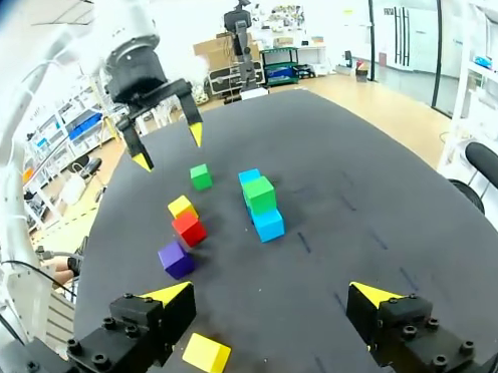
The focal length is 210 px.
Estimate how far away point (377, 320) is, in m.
0.070
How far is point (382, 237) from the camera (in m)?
0.242
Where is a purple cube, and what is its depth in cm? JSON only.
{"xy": [177, 263], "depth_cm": 21.7}
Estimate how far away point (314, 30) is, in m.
3.154
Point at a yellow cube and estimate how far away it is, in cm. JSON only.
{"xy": [206, 354], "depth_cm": 14.4}
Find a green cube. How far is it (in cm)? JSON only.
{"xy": [259, 194], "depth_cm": 23.1}
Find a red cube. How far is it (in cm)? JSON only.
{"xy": [186, 224], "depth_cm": 25.3}
